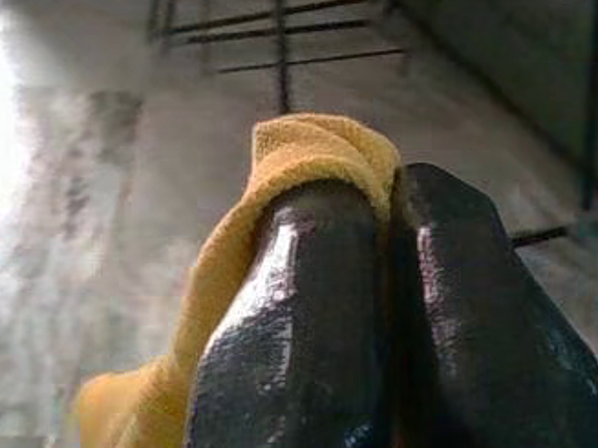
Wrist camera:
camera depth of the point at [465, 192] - 80 mm
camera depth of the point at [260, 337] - 63 mm
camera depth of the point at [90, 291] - 1040 mm
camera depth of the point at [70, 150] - 1255 mm
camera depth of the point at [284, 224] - 75 mm
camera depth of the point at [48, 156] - 1237 mm
